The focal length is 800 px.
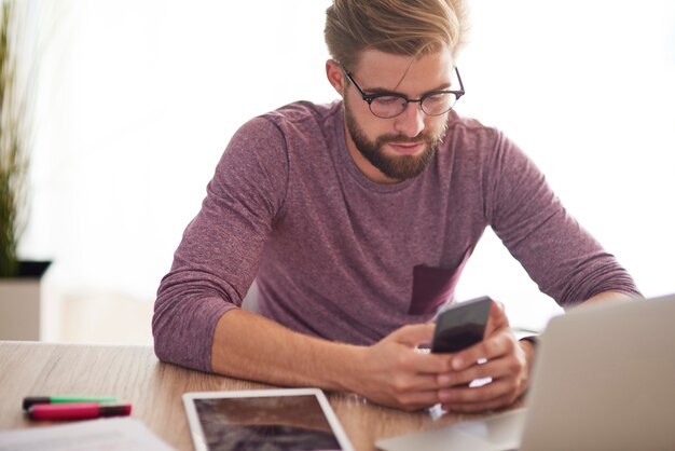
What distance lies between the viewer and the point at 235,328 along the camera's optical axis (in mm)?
1188

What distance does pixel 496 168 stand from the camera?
64.4 inches

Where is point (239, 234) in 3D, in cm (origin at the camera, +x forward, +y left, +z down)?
(139, 17, 2)

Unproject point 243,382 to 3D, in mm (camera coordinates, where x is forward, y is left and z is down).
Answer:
(1146, 136, 225)

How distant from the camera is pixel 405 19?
1456 millimetres

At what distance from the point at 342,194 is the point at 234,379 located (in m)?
0.55

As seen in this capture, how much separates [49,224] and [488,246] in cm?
170

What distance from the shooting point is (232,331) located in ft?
3.89

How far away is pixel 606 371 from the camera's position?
812 mm

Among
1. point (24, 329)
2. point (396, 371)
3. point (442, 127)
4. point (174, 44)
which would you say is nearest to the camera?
point (396, 371)

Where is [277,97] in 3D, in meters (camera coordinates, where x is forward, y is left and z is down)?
(2.98, 0.22, -0.48)

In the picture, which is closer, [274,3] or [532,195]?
[532,195]

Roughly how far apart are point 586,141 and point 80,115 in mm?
1920

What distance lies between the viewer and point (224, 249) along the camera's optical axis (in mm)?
1354

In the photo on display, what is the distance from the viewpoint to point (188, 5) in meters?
2.92

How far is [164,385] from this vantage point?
1114mm

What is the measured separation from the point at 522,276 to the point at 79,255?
68.4 inches

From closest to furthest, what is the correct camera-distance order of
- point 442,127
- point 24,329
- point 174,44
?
point 442,127 < point 24,329 < point 174,44

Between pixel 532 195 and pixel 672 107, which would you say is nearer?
pixel 532 195

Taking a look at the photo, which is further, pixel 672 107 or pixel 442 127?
pixel 672 107

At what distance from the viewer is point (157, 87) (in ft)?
9.78

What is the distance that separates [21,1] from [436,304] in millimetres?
1951

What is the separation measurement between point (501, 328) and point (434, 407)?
0.16 meters
